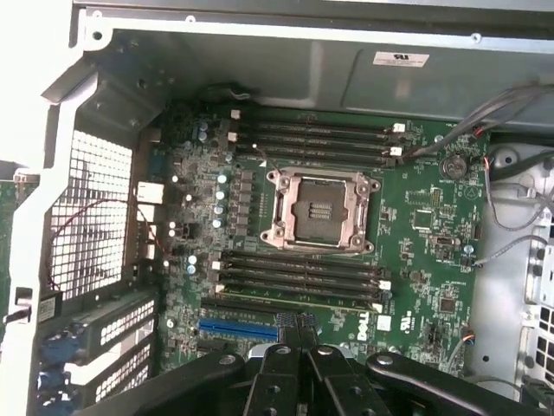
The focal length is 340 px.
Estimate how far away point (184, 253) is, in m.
0.324
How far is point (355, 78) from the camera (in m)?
0.240
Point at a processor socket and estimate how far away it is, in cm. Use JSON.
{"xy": [320, 207], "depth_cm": 31.0}
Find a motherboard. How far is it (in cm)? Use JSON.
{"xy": [300, 211], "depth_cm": 31.1}
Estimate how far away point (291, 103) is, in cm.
30.6
